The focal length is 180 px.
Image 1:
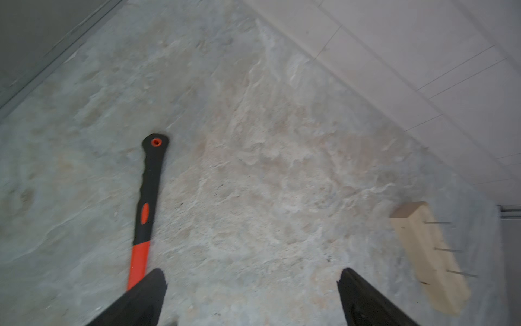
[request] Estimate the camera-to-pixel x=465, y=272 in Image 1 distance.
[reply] ~45.6 centimetres
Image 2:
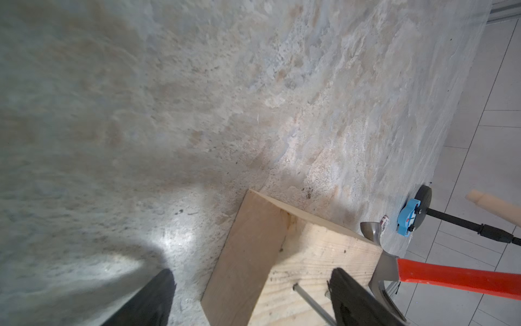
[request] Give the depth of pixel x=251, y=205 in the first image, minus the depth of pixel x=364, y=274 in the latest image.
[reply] 11.4 centimetres
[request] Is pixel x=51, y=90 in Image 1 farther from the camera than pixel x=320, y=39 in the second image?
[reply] yes
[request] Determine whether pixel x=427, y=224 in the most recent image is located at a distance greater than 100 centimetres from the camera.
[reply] no
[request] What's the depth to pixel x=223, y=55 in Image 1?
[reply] ~35.2 centimetres
